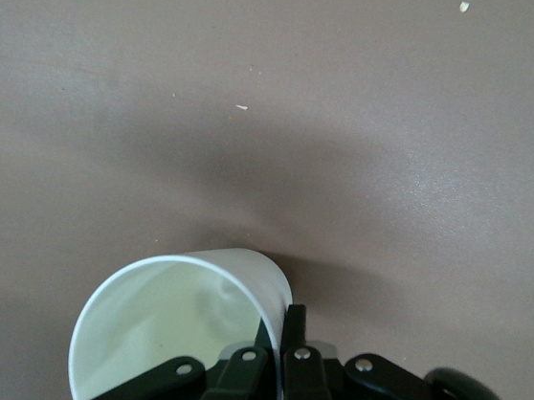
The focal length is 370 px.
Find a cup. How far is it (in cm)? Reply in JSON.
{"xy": [165, 307], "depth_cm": 18.7}
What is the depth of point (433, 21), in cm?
18.9
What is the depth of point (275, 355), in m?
0.127
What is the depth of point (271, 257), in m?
0.202
